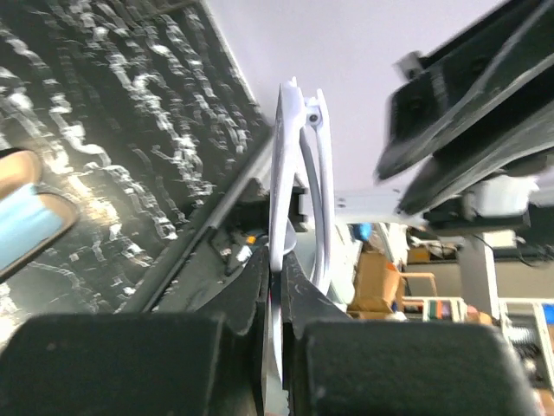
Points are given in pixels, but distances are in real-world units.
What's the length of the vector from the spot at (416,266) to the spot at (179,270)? Roughly 441.7 centimeters
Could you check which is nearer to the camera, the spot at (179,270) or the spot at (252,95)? The spot at (179,270)
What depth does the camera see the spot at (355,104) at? Roughly 77.3 centimeters
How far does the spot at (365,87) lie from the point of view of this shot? Roughly 73.7 centimeters
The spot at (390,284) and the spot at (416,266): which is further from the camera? The spot at (416,266)
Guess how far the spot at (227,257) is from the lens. Roughly 60.6 centimeters
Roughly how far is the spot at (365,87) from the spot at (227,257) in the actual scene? Roughly 47.3 centimeters
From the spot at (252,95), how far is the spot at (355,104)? Roughly 23.6 centimeters
